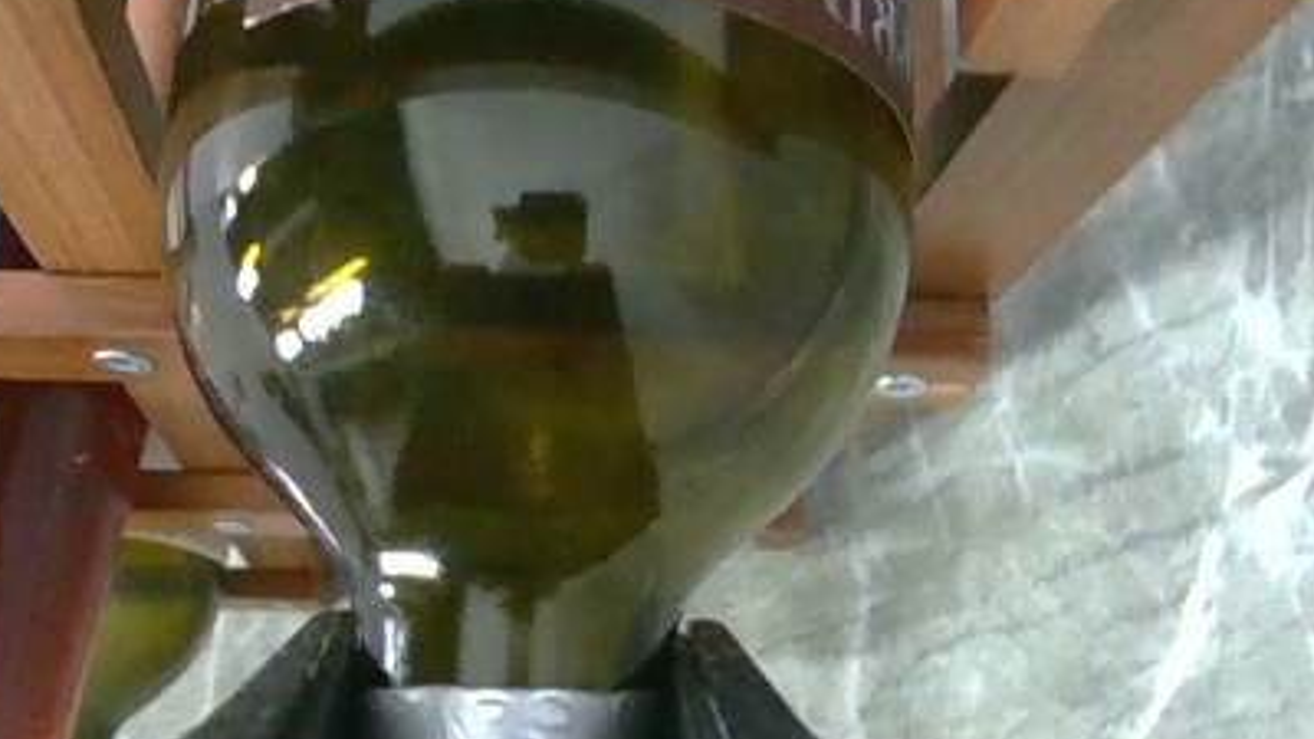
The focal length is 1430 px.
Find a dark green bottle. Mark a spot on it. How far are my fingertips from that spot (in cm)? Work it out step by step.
Where the fingertips would meet: pixel (525, 648), depth ≈ 14.9 cm
Dark green bottle: pixel (540, 156), depth ≈ 10.8 cm
Ahead = object depth - fingertip depth = 10.8 - 14.9 = -4.1 cm
Right of the fingertips ≈ 0.3 cm
Down from the fingertips ≈ -4.2 cm
Distance = √(ahead² + right² + down²) = √((-4.1)² + 0.3² + (-4.2)²) = 5.9 cm
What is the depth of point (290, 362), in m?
0.12
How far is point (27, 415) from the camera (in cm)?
23.1
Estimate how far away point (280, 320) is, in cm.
11.4
